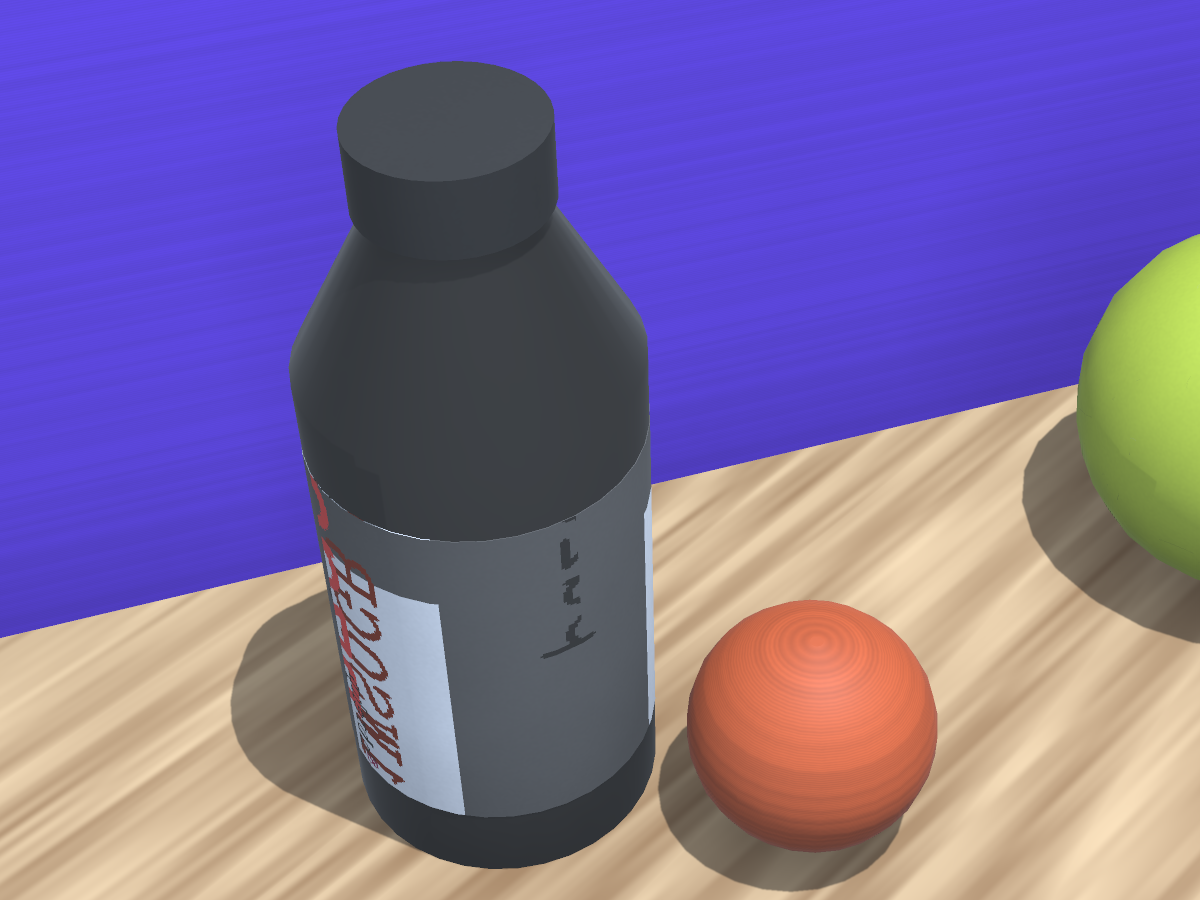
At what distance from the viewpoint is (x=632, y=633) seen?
320mm

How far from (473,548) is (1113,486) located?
139mm

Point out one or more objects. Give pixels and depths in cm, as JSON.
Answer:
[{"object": "bottle", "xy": [480, 478], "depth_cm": 27.8}]

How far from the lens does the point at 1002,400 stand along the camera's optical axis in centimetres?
42.7

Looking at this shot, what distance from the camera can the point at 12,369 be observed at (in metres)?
0.345

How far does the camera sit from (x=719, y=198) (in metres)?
0.367

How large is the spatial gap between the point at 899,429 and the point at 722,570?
0.188 ft

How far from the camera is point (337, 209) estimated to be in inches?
13.51

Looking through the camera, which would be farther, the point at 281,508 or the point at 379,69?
the point at 281,508

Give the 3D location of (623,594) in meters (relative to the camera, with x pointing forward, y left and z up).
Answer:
(0.311, -0.004, -0.023)

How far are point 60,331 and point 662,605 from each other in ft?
0.415

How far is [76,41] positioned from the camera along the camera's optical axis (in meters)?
0.308

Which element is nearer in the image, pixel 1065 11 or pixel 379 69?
pixel 379 69

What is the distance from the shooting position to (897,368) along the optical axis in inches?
16.17

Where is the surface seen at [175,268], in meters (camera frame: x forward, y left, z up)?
(0.341, 0.074, 0.032)

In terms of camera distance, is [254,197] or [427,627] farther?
[254,197]

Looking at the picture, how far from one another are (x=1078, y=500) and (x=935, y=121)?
0.088 metres

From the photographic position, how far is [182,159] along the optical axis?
32.8 centimetres
